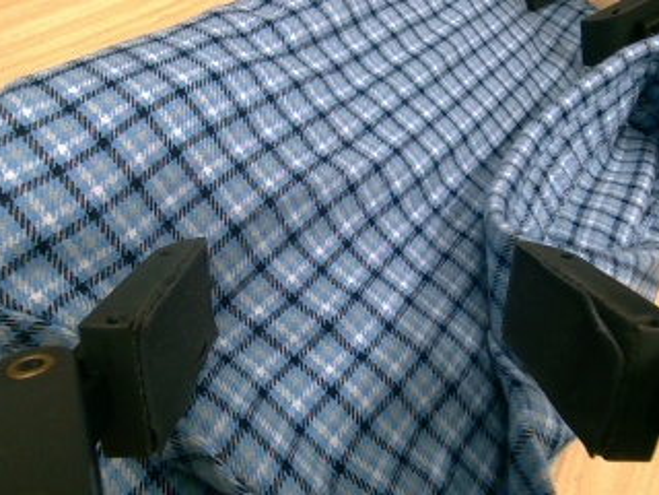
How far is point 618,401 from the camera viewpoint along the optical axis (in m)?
0.066

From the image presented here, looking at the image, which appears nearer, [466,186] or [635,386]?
[635,386]

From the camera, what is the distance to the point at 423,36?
7.15 inches

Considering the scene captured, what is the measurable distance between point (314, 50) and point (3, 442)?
142 millimetres

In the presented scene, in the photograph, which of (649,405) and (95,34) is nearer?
(649,405)

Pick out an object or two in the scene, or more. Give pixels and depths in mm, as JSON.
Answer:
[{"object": "standing collar", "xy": [627, 163], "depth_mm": 177}, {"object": "plaid", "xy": [338, 238], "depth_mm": 127}]

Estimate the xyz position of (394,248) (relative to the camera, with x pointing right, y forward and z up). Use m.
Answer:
(0.019, 0.132, 0.000)

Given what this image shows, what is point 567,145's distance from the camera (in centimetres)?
16.3

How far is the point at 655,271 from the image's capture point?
0.151 metres

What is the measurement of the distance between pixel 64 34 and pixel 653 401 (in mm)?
175

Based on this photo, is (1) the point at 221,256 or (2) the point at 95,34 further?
(2) the point at 95,34

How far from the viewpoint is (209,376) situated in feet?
0.291

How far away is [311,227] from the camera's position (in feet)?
0.408

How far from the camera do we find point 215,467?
89mm

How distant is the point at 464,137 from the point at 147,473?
0.143m

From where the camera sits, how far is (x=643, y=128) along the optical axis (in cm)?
19.0

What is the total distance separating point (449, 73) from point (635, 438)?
0.146 m

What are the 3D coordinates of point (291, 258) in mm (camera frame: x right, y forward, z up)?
(-10, 120, -3)
